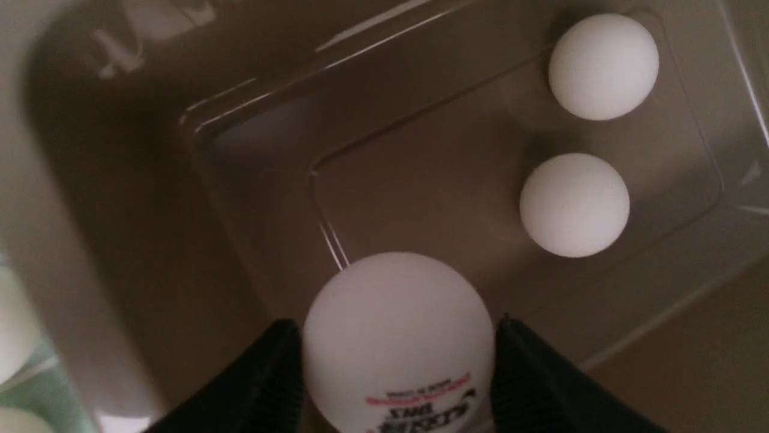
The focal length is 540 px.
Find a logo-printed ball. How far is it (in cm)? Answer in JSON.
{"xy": [396, 342], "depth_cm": 9.7}
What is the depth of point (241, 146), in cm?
19.9
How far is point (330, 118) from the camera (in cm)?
20.6
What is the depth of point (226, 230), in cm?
19.8
